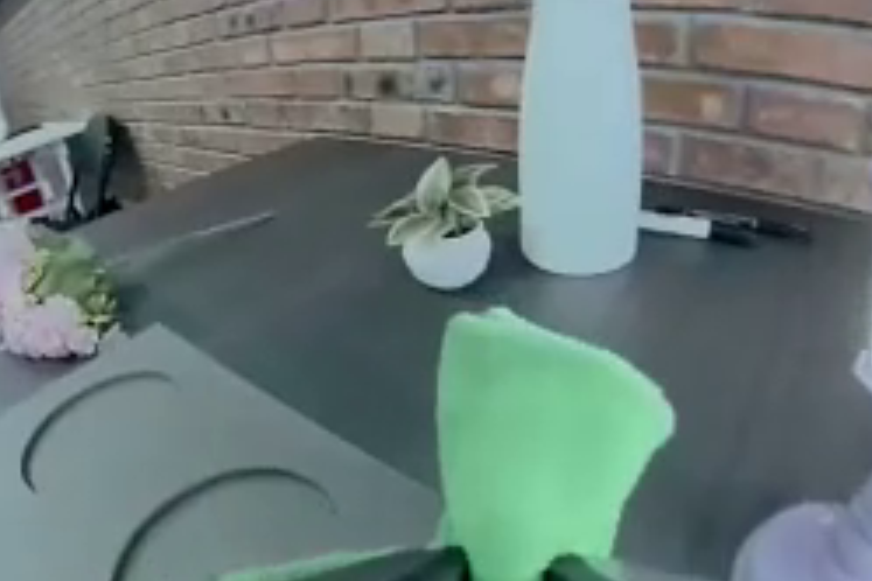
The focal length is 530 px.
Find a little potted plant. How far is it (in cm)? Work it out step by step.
Pixel: (439, 229)
Edge pixels: (408, 263), (490, 186)
Size in the image = √((490 − 408)² + (263 − 186)²) = 112 px
Real size ≈ 7.8 cm
Distance from the camera = focal length × real size / size in the image = 530 × 7.8 / 112 = 36.9 cm
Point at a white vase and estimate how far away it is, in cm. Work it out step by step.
Pixel: (579, 85)
Edge pixels: (523, 101), (639, 101)
Size in the image = 639 − 523 = 116 px
Real size ≈ 7.9 cm
Distance from the camera = focal length × real size / size in the image = 530 × 7.9 / 116 = 36.1 cm
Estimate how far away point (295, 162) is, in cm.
73.2
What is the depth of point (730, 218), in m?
0.443
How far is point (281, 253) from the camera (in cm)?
45.6
